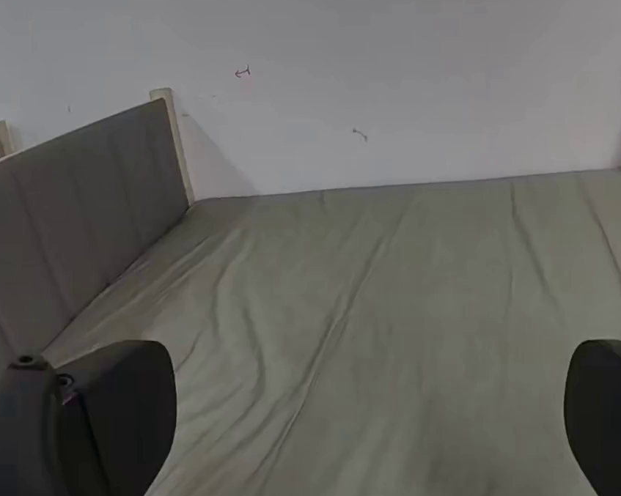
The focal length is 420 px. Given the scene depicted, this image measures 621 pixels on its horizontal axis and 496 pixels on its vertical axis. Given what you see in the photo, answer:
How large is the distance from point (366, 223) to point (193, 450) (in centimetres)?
67.5

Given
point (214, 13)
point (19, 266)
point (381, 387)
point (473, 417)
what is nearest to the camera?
point (473, 417)

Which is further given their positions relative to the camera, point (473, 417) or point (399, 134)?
point (399, 134)

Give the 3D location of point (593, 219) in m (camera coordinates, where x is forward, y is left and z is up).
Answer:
(0.818, -0.651, 0.040)

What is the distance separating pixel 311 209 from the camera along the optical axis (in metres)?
1.152

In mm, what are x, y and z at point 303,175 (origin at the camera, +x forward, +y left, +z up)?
(1273, 24, 222)

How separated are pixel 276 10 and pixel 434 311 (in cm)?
90.4

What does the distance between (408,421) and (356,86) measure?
2.977 feet

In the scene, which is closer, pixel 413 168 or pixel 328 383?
pixel 328 383

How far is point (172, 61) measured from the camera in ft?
3.843

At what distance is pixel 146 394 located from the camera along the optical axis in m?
0.096

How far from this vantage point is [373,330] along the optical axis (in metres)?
0.670

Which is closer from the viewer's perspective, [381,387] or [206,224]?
[381,387]

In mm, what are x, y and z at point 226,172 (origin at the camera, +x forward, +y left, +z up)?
(1319, 272, 236)

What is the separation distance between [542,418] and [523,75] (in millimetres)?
940

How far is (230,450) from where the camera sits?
50.6 centimetres

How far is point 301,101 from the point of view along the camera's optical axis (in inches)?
45.57

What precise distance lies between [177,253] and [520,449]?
0.857 metres

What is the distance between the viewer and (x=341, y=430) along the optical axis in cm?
51.2

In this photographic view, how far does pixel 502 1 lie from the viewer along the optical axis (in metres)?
0.900

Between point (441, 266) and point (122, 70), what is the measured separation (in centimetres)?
115.7

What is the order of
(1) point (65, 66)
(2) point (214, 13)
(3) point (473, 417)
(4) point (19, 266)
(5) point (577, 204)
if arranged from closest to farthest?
(3) point (473, 417), (4) point (19, 266), (5) point (577, 204), (2) point (214, 13), (1) point (65, 66)

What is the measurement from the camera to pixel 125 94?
4.127 feet
